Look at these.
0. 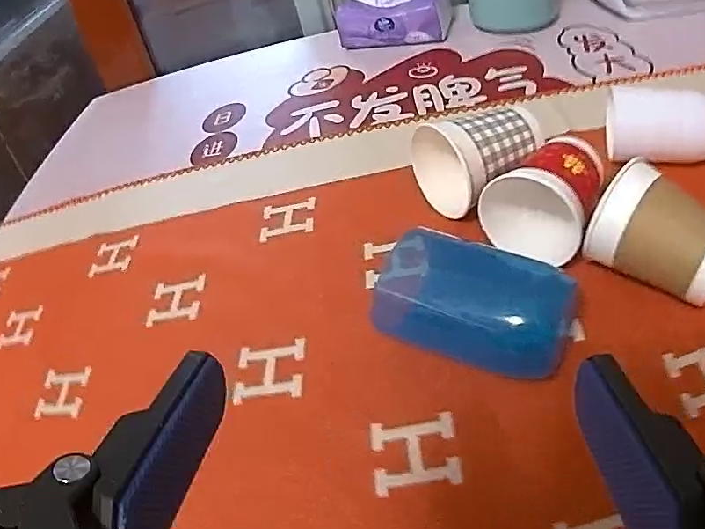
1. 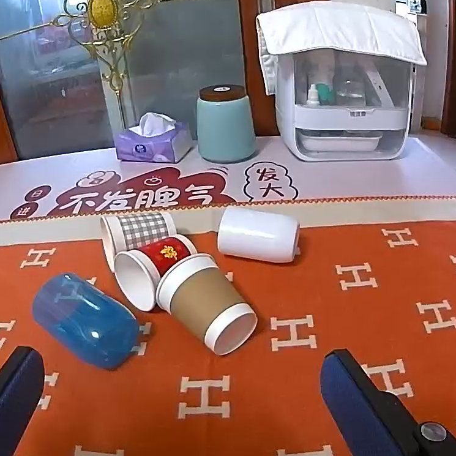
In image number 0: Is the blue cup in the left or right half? right
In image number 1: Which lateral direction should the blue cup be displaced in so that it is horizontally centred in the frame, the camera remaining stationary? right
